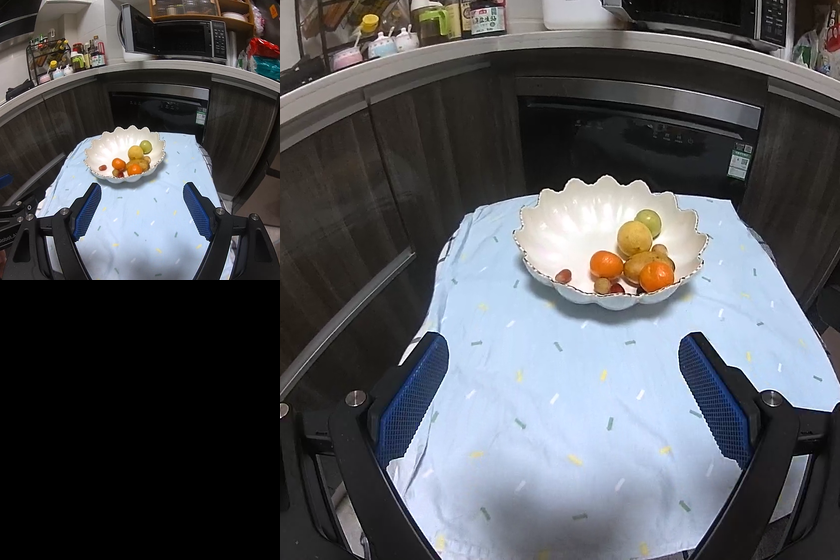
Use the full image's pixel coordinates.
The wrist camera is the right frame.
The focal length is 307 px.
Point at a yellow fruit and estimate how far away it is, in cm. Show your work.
Position in the image: (634, 238)
Edges: (616, 243), (650, 232)
Apparent span = sqrt((650 - 616)^2 + (243 - 232)^2) = 36 px
Actual span: about 5.3 cm
Distance = focal length * actual span / apparent span = 307 * 5.3 / 36 = 45.2 cm
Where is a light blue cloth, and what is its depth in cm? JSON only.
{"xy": [567, 400], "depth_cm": 30.4}
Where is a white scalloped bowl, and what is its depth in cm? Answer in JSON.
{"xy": [567, 231], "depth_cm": 51.6}
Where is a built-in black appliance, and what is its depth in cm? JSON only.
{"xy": [637, 146], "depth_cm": 67.1}
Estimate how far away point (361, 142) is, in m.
0.417
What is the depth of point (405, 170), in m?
0.531
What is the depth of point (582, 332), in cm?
37.7
